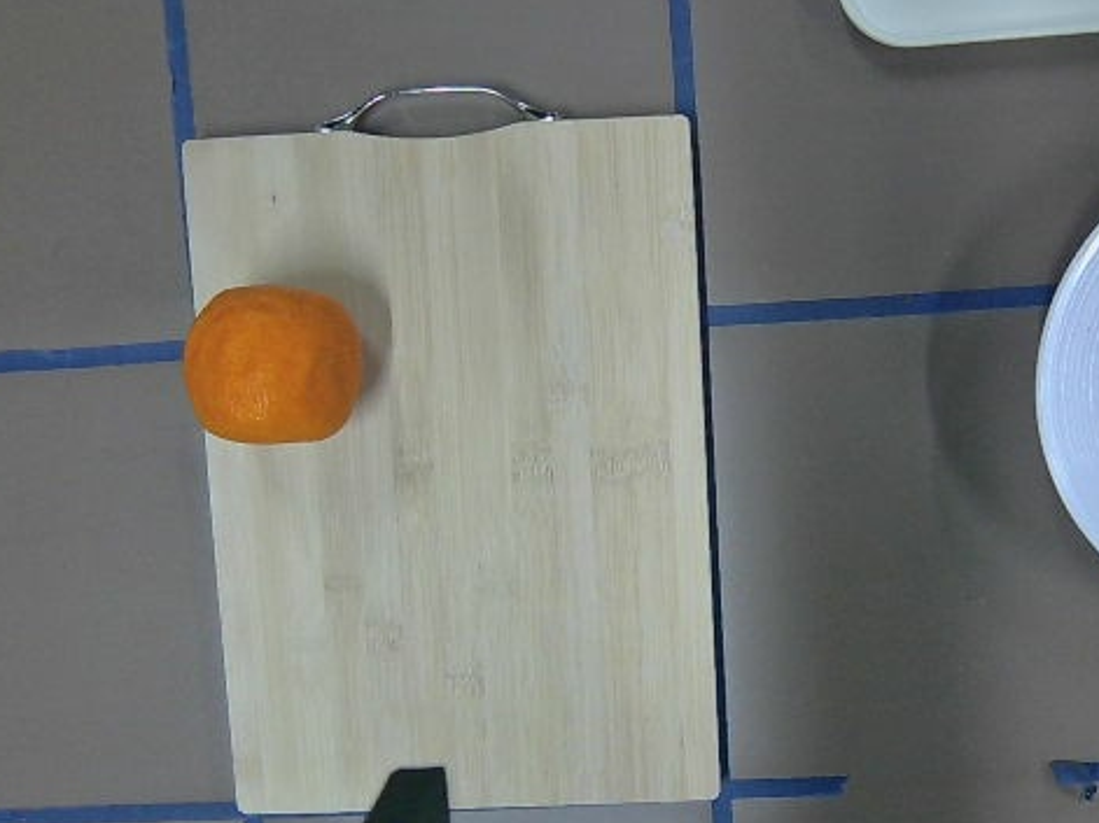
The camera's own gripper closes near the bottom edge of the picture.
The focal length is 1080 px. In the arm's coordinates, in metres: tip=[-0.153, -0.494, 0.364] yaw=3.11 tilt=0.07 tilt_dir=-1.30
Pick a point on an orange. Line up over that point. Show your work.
Orange: at (271, 364)
Where the gripper would land: (732, 484)
Gap right in the image: about -0.190 m
Gap up in the image: about 0.064 m
Image right, in the arm's axes = (cos(yaw), sin(yaw)) = (cos(3.11), sin(3.11)) = (-1.000, 0.032)
Image up, in the arm's axes = (-sin(yaw), cos(yaw)) = (-0.032, -1.000)
Move = gap right * image right + gap up * image up = -0.190 * (-1.000, 0.032) + 0.064 * (-0.032, -1.000) = (0.188, -0.070) m
Goal = tip + move = (-0.153, -0.494) + (0.188, -0.070) = (0.035, -0.564) m
Length of the move = sqrt(0.188^2 + (-0.070)^2) = 0.201 m
Lined up before the move (within 0.02 m)? 0.201 >= 0.02, so no
